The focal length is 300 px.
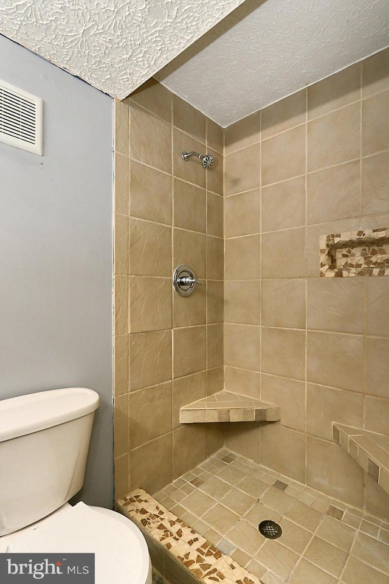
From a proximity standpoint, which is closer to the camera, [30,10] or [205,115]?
[30,10]

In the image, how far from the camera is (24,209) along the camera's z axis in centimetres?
107

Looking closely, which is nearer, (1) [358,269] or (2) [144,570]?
(2) [144,570]

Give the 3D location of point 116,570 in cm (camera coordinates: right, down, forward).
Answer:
(-20, 73, 78)

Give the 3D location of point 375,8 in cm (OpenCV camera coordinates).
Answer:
(68, -107, 112)

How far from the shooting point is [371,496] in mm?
1368

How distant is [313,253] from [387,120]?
2.15 feet

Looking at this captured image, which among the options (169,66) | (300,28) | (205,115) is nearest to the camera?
(300,28)

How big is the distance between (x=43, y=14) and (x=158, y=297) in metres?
1.11

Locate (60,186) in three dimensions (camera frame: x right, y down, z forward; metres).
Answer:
(-0.53, -0.42, 1.17)

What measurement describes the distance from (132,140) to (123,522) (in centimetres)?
153

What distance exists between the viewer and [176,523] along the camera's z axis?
1234 millimetres

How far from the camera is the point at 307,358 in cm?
157

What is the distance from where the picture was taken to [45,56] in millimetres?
1108

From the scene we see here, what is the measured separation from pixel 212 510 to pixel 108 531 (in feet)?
2.21

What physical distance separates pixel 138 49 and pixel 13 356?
1.19 m

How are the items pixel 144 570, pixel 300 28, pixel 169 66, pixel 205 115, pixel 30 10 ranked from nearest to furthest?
pixel 144 570 < pixel 30 10 < pixel 300 28 < pixel 169 66 < pixel 205 115

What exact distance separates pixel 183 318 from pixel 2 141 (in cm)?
109

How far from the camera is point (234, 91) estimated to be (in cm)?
161

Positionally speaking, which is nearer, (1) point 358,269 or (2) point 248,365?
(1) point 358,269

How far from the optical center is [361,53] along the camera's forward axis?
4.47 ft

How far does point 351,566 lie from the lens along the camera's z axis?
44.0 inches

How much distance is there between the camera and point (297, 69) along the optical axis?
145 centimetres
